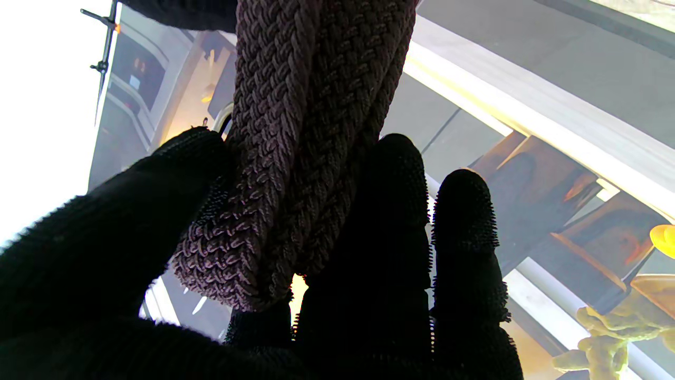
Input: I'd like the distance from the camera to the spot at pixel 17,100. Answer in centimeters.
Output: Looks like 82.4 centimeters.
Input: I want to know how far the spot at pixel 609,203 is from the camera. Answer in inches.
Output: Close to 10.9 inches.
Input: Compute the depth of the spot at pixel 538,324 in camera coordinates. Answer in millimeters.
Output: That's 300 millimeters.
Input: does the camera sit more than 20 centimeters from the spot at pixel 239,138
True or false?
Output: False.
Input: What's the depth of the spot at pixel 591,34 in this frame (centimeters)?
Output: Estimated at 29.5 centimeters.
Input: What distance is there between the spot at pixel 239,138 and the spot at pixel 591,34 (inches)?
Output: approx 15.5 inches
